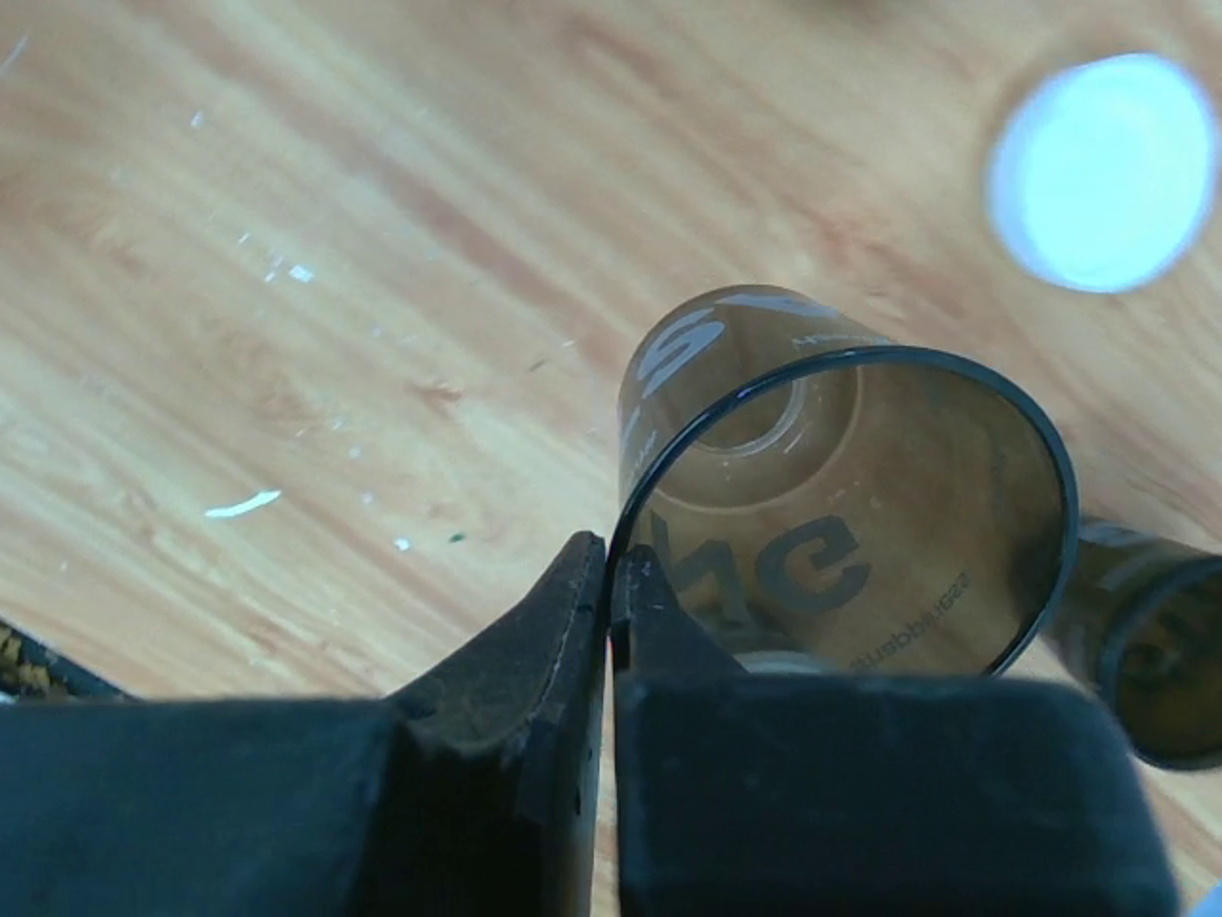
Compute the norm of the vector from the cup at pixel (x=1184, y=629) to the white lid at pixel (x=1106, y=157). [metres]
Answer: 0.211 m.
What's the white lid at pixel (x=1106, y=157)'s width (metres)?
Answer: 0.095 m.
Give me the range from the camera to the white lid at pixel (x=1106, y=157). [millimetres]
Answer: 335 mm.
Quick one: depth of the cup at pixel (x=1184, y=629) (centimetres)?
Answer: 36.6 cm.
